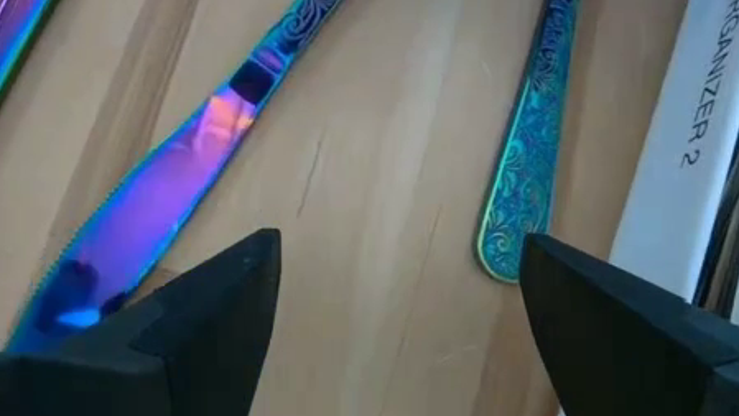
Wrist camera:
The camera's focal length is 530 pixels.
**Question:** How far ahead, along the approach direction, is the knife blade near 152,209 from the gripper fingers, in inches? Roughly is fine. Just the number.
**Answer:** 1

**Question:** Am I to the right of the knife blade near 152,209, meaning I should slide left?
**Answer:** Yes

